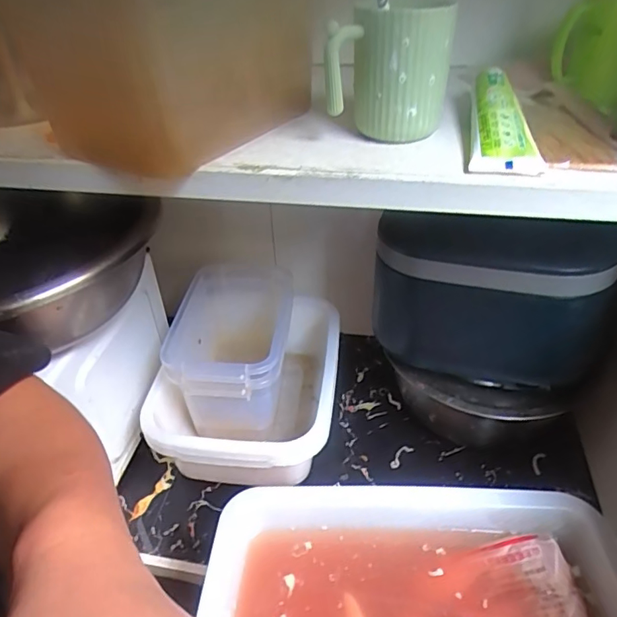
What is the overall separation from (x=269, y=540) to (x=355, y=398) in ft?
0.971

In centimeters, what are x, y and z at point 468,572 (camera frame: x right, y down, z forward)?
(15.7, 25.9, 48.8)

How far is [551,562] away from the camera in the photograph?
467mm

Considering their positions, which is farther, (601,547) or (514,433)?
(514,433)

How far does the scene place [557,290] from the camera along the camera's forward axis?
1.560 ft

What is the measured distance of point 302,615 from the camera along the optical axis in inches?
18.16

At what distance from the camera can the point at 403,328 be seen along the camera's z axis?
604 mm

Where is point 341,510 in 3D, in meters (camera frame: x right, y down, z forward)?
(0.033, 0.207, 0.509)

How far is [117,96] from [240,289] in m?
0.400

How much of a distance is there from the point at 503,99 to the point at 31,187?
1.235 feet

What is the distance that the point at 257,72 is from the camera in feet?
1.206

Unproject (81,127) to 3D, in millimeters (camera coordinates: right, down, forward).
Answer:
(-217, -172, 475)

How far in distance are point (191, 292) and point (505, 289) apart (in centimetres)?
39.6

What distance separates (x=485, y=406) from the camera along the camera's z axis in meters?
0.578

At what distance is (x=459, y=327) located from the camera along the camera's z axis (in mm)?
542

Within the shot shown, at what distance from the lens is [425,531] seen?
1.671 ft

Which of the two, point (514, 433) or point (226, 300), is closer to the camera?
point (514, 433)

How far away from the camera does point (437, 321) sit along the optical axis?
0.556m

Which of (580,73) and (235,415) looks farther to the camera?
(235,415)

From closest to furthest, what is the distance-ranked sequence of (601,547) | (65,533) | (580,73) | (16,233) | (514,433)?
(65,533) → (580,73) → (601,547) → (16,233) → (514,433)

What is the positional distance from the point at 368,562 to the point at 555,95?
0.460 meters

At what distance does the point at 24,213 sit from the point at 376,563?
513 millimetres

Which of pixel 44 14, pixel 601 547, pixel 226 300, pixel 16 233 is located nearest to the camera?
pixel 44 14
